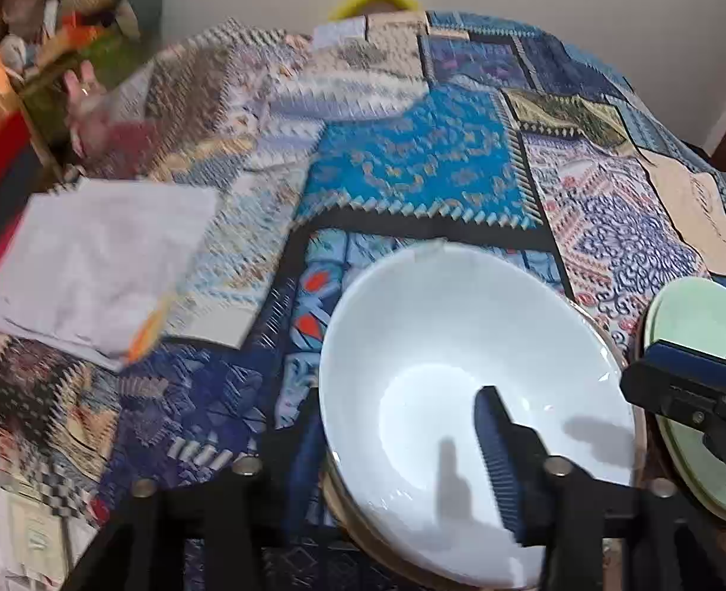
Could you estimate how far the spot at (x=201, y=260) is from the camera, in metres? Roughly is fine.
0.30 metres

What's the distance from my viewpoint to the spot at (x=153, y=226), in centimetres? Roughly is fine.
43 centimetres

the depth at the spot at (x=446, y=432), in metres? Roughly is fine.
0.15 metres

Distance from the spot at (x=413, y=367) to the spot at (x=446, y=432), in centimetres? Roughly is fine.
3 centimetres

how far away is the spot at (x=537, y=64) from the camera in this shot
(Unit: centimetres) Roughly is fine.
53 centimetres

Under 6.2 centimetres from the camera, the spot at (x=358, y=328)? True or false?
false

